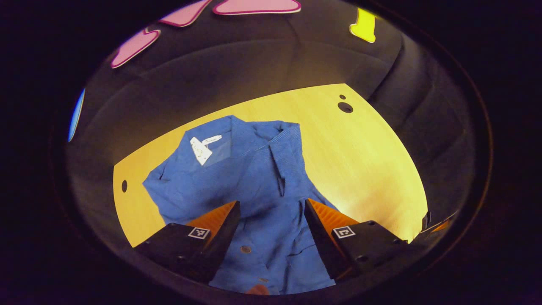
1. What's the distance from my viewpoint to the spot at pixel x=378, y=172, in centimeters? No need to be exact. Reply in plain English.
The camera is separated from the spot at pixel x=378, y=172 by 28 cm.
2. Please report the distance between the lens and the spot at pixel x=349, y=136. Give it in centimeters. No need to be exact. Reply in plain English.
The spot at pixel x=349, y=136 is at a depth of 33 cm.
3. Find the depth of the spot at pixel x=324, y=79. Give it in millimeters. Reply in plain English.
From the viewpoint of this photo, the spot at pixel x=324, y=79 is 392 mm away.
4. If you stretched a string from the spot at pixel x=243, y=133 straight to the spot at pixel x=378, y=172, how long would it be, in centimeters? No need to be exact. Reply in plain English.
The direct distance between the spot at pixel x=243, y=133 and the spot at pixel x=378, y=172 works out to 38 cm.
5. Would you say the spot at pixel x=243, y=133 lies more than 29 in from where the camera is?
No
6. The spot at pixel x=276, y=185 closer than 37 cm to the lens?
Yes
